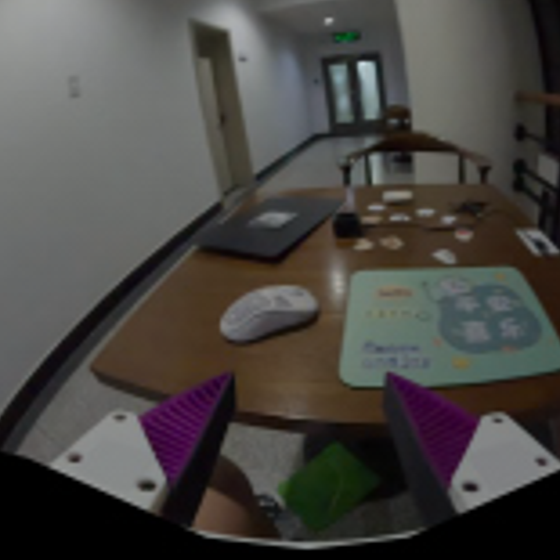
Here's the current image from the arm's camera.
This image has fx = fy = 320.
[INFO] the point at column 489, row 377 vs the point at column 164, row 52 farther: point at column 164, row 52
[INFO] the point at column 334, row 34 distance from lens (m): 5.3
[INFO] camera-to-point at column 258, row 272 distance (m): 0.5
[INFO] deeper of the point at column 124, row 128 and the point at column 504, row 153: point at column 124, row 128
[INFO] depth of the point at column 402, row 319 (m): 0.3
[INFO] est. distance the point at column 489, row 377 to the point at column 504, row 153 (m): 1.6
